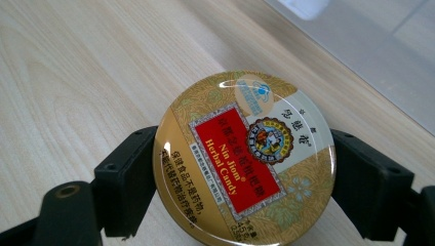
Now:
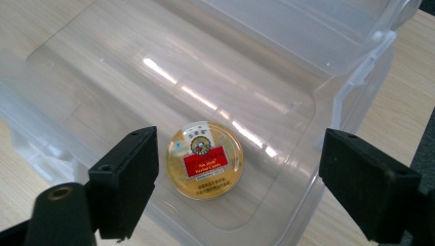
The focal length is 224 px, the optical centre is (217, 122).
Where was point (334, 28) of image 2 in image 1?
out of view
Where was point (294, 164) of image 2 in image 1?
out of view
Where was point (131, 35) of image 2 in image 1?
out of view
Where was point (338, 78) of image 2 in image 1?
out of view
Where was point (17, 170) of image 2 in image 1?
[162, 24]
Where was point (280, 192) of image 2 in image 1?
out of view
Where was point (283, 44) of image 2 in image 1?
out of view
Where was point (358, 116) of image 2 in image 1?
out of view
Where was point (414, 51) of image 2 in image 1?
out of view
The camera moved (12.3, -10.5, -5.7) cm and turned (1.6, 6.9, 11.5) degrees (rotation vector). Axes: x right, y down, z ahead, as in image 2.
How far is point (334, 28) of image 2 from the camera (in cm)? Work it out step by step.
Same point in image 1: out of view, so can't triangulate
Depth by eye ≈ 27.9 cm
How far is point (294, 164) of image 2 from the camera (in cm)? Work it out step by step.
Same point in image 1: out of view, so can't triangulate
Depth by eye ≈ 22.5 cm
